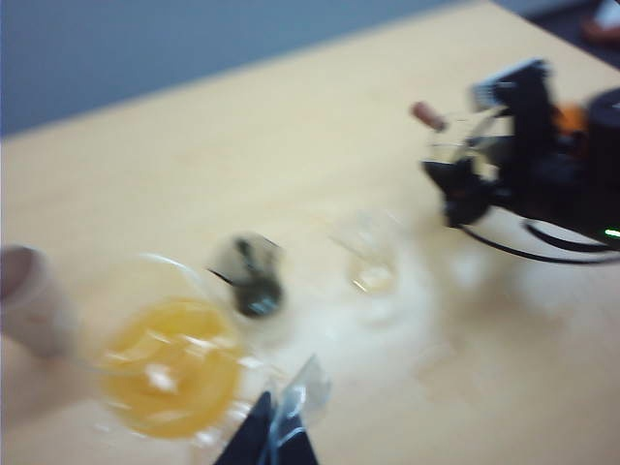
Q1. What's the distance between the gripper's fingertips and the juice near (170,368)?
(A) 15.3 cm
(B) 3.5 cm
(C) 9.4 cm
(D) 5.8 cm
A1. A

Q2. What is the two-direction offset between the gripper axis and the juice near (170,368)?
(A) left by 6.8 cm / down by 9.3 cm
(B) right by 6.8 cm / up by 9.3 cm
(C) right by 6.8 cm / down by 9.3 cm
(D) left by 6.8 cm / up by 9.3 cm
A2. A

